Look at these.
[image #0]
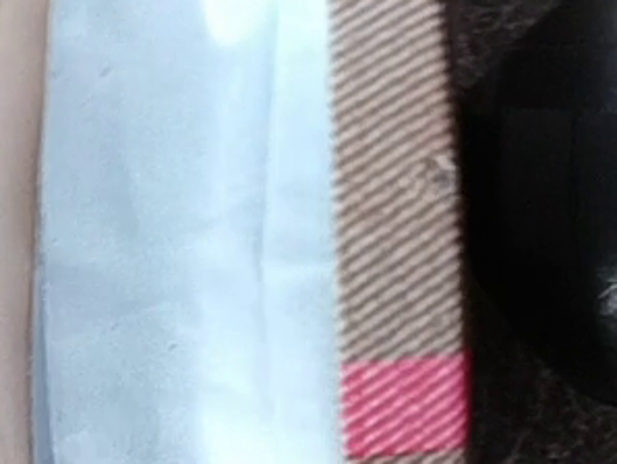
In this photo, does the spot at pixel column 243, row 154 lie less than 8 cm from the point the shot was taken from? no
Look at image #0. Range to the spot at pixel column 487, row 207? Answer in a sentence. The depth at the spot at pixel column 487, row 207 is 9.6 cm.
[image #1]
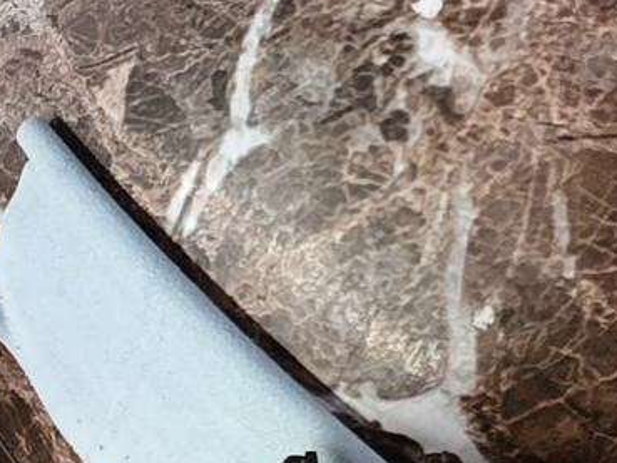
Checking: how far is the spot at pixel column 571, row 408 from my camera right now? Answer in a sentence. Looking through the camera, the spot at pixel column 571, row 408 is about 8.6 cm away.
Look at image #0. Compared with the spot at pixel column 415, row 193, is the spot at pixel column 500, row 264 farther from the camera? yes
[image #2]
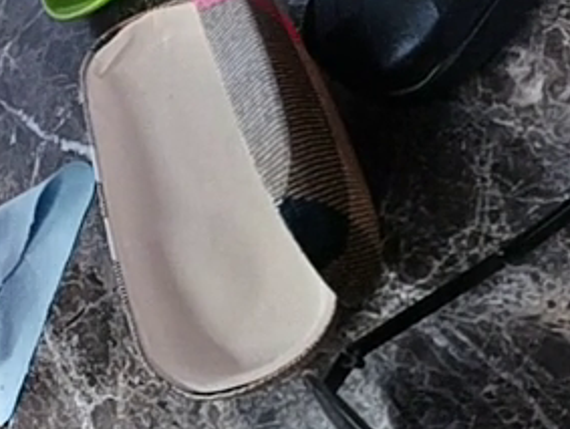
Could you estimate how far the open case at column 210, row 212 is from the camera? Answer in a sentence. From where the picture was taken, the open case at column 210, row 212 is about 21.9 cm away.
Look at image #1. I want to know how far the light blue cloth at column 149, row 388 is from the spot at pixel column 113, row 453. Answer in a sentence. As the crow flies, the light blue cloth at column 149, row 388 to the spot at pixel column 113, row 453 is 2.7 cm.
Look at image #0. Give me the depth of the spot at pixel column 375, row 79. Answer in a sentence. Along the camera's viewing axis, the spot at pixel column 375, row 79 is 6.7 cm out.
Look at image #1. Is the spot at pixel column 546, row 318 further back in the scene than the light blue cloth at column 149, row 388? no
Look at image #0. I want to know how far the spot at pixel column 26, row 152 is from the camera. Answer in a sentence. The distance between the lens and the spot at pixel column 26, row 152 is 12.1 cm.
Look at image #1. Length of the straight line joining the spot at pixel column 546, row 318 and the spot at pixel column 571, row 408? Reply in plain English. Straight-line distance, the spot at pixel column 546, row 318 to the spot at pixel column 571, row 408: 1.6 cm.
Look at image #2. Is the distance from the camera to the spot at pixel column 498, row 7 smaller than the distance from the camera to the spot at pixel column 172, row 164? yes
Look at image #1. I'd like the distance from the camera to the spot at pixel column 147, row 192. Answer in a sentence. The spot at pixel column 147, row 192 is at a depth of 12.7 cm.
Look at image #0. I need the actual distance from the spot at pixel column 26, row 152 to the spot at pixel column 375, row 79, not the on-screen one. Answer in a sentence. Taking depth into account, the spot at pixel column 26, row 152 and the spot at pixel column 375, row 79 are 7.9 cm apart.
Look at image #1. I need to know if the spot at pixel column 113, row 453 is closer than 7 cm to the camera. no
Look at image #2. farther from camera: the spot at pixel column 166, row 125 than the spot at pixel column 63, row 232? no
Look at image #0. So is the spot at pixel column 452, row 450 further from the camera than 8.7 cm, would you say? no
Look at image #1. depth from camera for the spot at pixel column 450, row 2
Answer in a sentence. Relative to the camera, the spot at pixel column 450, row 2 sits at a depth of 9.2 cm.
